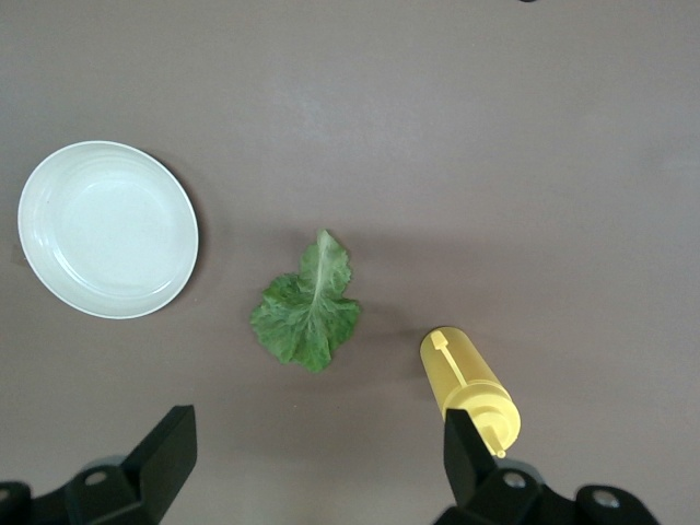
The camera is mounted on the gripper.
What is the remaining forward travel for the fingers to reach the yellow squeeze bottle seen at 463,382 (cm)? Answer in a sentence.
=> For the fingertips to be even with the yellow squeeze bottle seen at 463,382, the arm must advance 20.5 cm.
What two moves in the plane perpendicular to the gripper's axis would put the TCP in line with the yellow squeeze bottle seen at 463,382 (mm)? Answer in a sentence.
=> The in-plane displacement from the gripper axis to the yellow squeeze bottle seen at 463,382 amounts to 111 mm to the right and 70 mm down.
